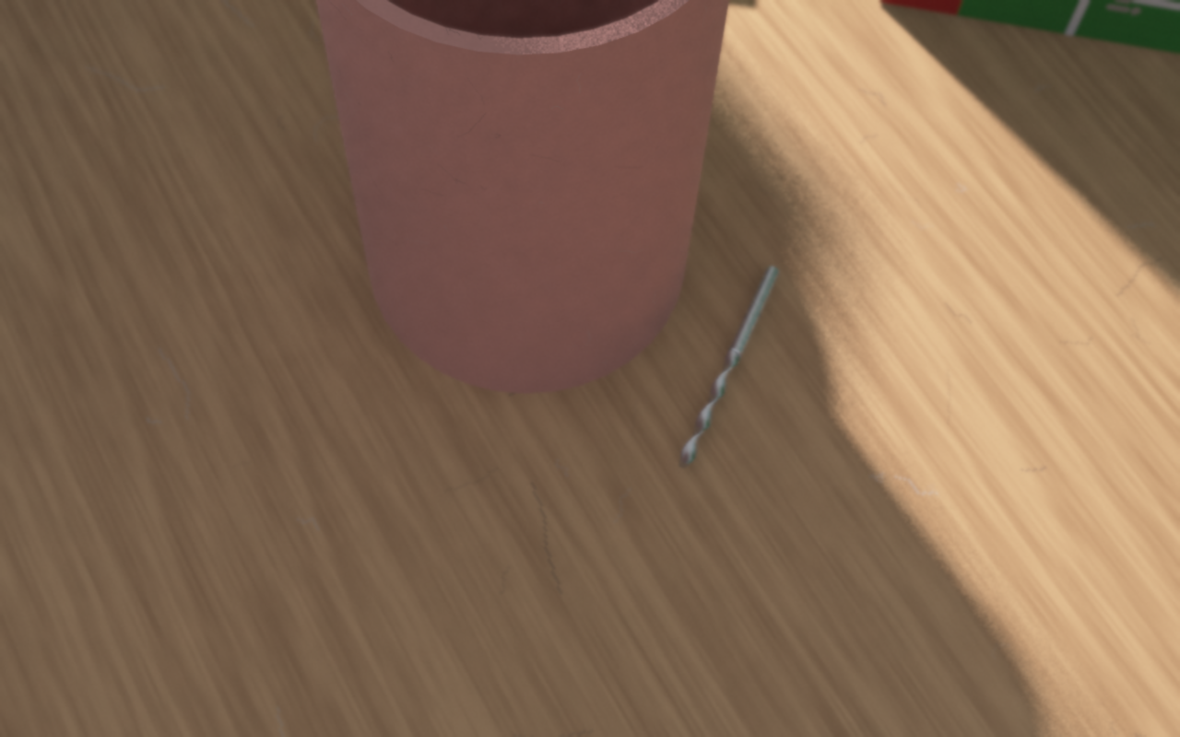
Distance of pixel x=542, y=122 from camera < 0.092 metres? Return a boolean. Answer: False
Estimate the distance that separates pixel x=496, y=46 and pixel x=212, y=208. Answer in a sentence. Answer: Pixel x=496, y=46 and pixel x=212, y=208 are 0.129 metres apart.
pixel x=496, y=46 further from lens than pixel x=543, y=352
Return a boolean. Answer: False
